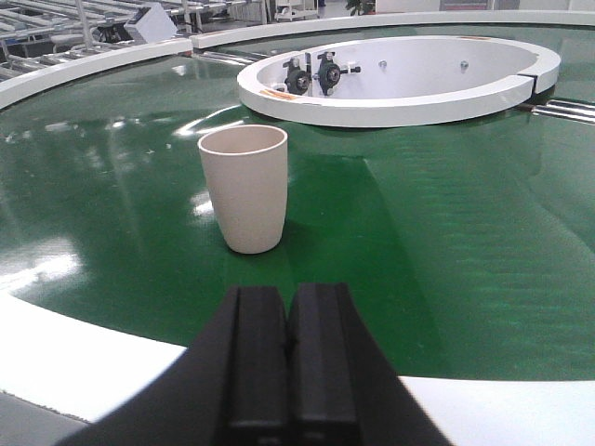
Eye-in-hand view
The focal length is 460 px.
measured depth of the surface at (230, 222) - 39.5 cm.
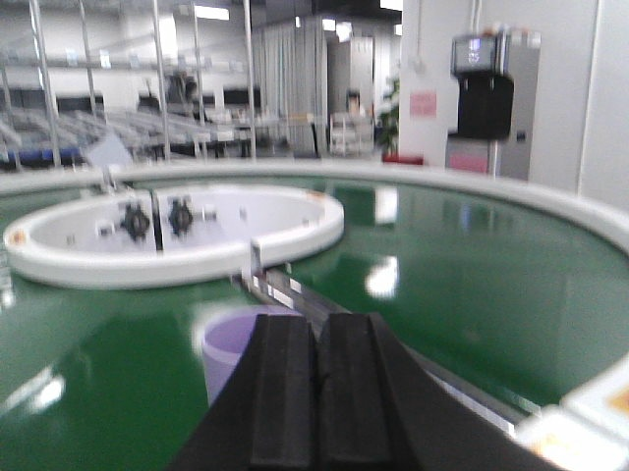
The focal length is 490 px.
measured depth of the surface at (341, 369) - 9.6 cm.
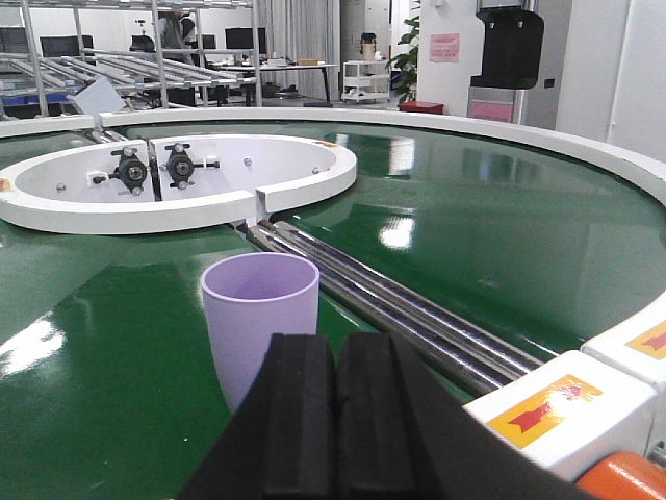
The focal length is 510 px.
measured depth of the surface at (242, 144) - 124.5 cm.
